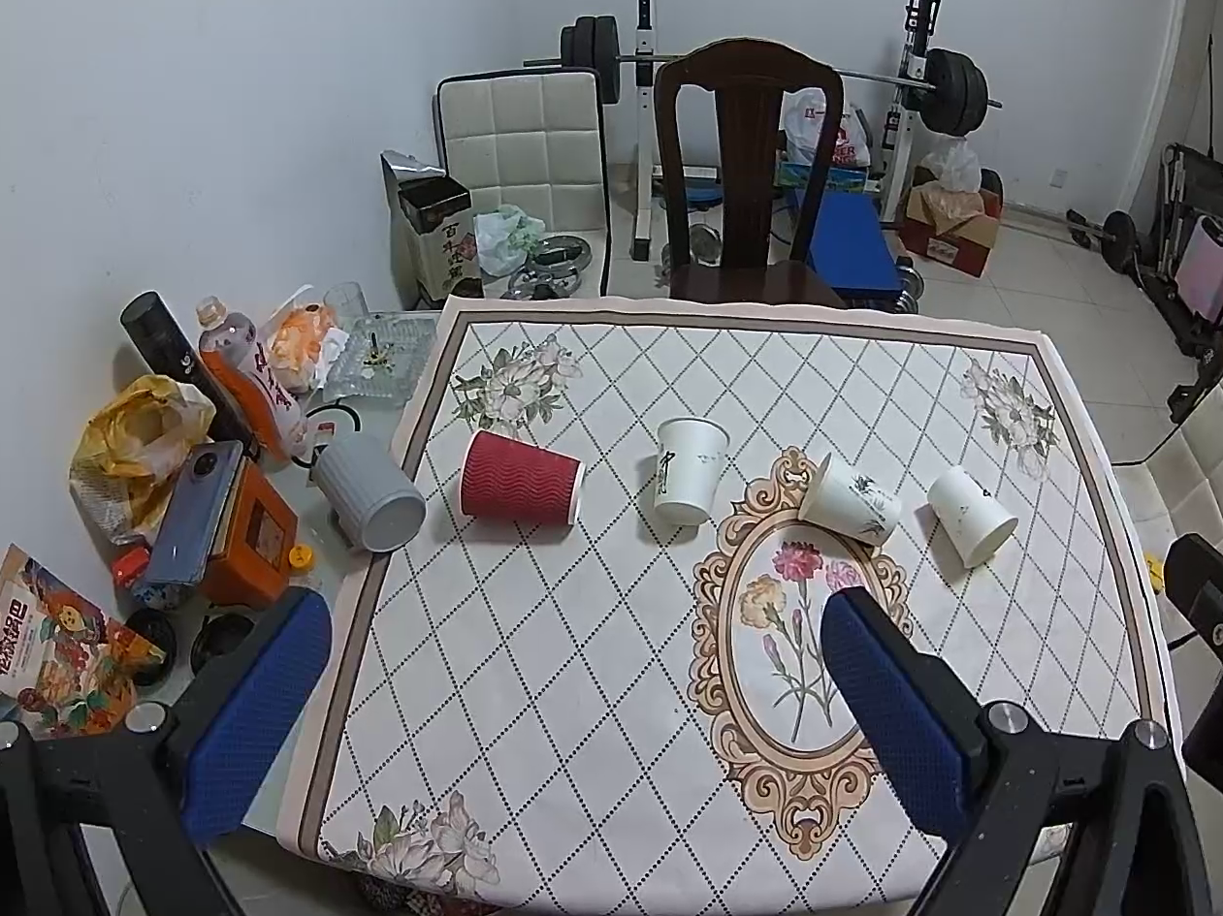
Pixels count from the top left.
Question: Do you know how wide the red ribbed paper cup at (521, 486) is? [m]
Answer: 0.077 meters

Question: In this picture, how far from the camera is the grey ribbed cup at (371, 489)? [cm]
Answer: 54.1 centimeters

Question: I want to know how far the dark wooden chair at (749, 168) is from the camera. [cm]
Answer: 120.7 centimeters

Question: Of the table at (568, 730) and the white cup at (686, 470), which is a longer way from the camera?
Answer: the white cup

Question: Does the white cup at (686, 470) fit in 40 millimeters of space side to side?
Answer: no

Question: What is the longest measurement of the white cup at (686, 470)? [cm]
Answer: 10.3 centimeters

